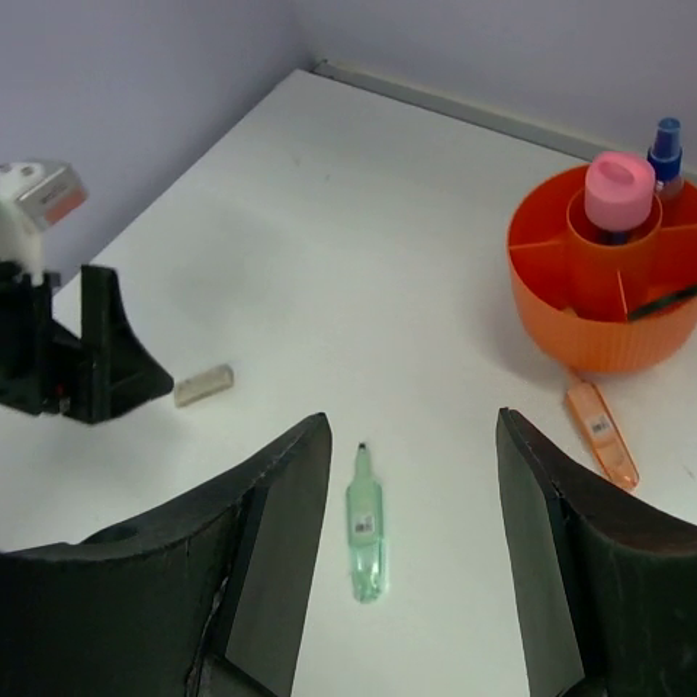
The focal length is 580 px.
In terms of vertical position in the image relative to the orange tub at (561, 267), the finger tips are further down.
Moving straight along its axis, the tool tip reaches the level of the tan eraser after 8.9 in.
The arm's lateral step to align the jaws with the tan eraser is 7.9 in to the left.
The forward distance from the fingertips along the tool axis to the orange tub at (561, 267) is 9.3 in.
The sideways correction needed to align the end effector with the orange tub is 4.0 in to the right.
